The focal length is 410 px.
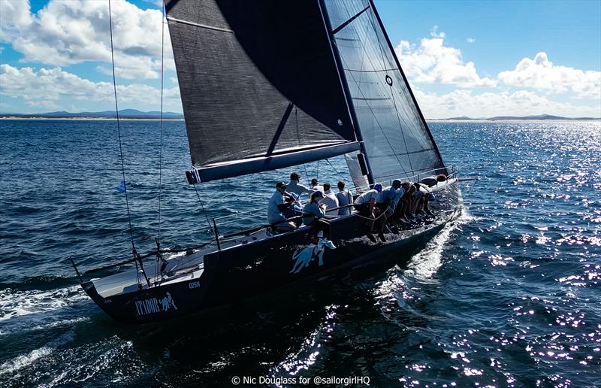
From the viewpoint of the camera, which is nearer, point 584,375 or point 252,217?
point 584,375

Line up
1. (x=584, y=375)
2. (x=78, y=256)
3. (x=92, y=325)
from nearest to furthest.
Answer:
(x=584, y=375), (x=92, y=325), (x=78, y=256)

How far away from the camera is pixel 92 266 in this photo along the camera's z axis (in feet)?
43.9

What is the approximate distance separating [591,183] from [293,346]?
93.1 ft

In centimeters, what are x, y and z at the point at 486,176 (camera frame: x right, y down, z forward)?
(1422, -135, 3161)

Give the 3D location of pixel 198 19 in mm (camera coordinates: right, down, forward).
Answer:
(-2380, -4067, 9664)

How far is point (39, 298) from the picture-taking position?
11.0 meters

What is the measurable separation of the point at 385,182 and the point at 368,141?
1.67 m

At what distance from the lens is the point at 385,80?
51.8ft

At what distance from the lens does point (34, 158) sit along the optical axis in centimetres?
4100

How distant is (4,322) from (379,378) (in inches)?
340

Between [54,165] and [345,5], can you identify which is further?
[54,165]

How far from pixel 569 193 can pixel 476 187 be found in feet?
16.7

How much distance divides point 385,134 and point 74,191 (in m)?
19.3

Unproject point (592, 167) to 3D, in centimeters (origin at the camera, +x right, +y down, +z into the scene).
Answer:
(2670, -244, 3781)

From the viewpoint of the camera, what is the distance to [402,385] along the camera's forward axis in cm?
774

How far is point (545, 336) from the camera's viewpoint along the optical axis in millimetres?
9266

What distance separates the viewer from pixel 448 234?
1616 cm

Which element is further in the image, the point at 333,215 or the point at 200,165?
the point at 333,215

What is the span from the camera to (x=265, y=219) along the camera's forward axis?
1877cm

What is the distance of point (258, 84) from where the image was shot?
425 inches

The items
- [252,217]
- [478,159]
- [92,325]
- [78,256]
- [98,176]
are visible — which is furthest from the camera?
[478,159]

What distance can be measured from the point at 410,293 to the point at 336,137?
477cm
